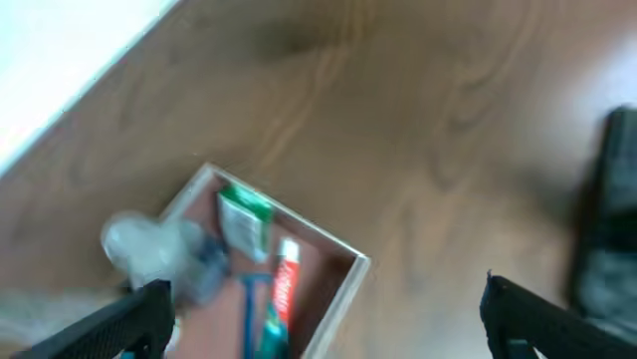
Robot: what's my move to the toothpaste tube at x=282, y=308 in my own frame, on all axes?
Left: 42 millimeters, then down: 210 millimeters, then forward: 185 millimeters
